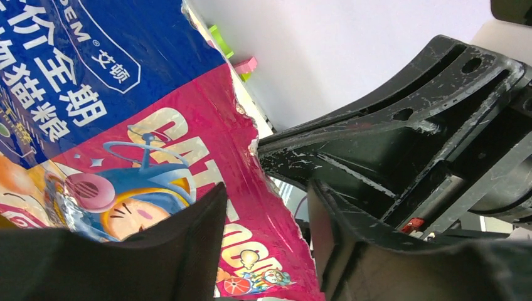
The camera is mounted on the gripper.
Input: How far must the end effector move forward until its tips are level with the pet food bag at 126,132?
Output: Roughly 2.0 cm.
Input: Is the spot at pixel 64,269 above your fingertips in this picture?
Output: No.
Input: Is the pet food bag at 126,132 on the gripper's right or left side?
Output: Left.
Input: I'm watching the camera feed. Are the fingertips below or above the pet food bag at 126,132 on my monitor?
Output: Below.
